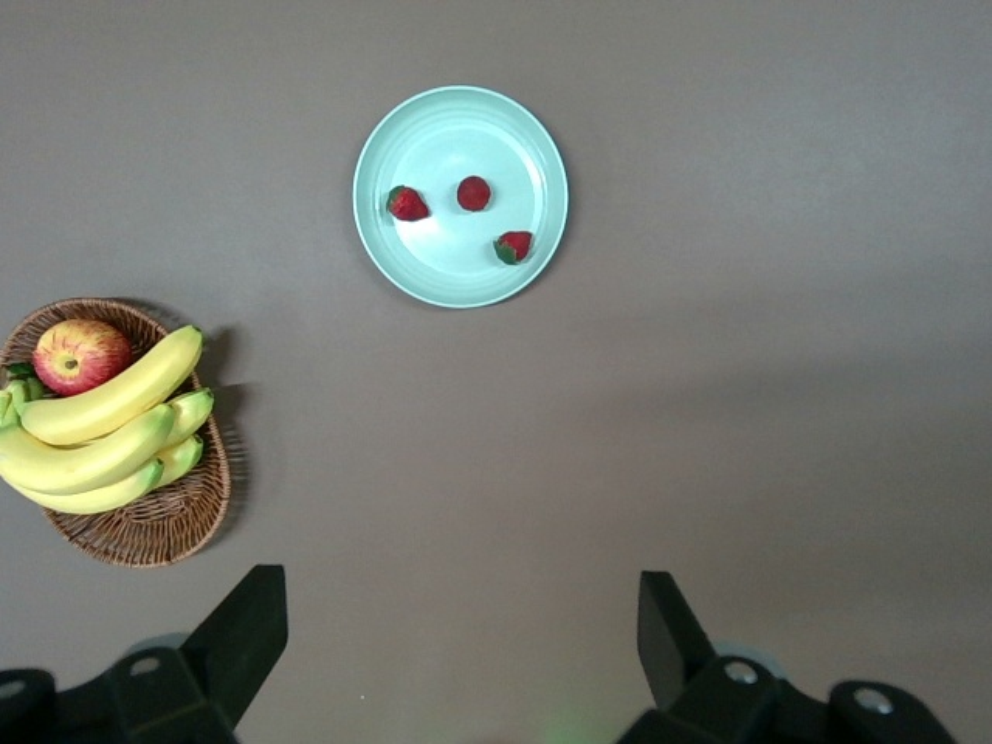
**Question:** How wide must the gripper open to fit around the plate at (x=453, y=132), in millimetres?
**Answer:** 199 millimetres

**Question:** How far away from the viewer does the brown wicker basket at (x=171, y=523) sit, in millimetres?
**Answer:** 633 millimetres

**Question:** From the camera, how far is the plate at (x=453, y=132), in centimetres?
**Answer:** 56.0 centimetres

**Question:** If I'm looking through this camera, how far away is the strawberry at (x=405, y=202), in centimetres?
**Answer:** 54.8 centimetres

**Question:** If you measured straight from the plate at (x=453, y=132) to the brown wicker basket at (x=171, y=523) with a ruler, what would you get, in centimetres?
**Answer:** 49.6 centimetres

